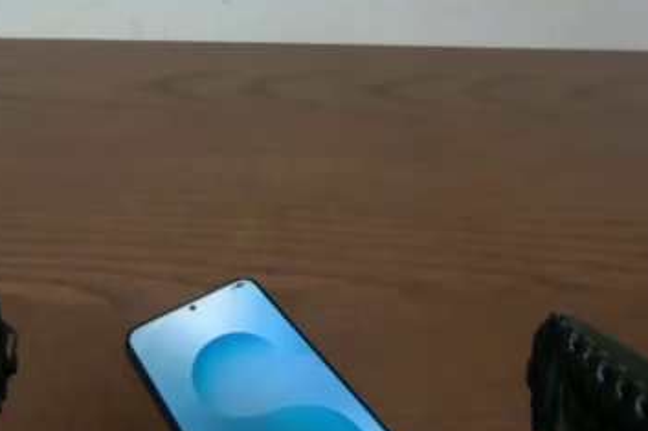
You point straight at the phone after moving 0.2 inches left and 5.9 inches down.
From the viewpoint of this photo, the phone is 10.3 inches away.
